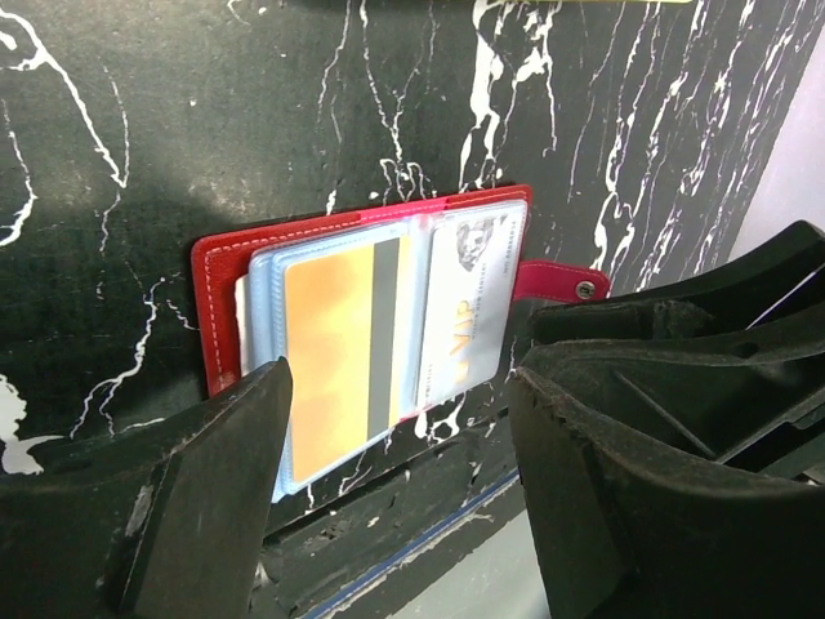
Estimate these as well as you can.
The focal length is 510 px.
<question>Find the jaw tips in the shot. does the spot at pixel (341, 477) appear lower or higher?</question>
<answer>In the shot, the spot at pixel (341, 477) appears lower than the jaw tips.</answer>
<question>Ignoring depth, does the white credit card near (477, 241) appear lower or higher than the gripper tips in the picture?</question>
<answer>In the picture, the white credit card near (477, 241) appears higher than the gripper tips.</answer>
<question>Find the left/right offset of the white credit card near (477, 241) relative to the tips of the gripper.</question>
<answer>Best guess: 3.2 cm right.</answer>
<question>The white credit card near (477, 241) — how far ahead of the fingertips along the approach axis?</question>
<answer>About 7.7 cm along the axis.</answer>
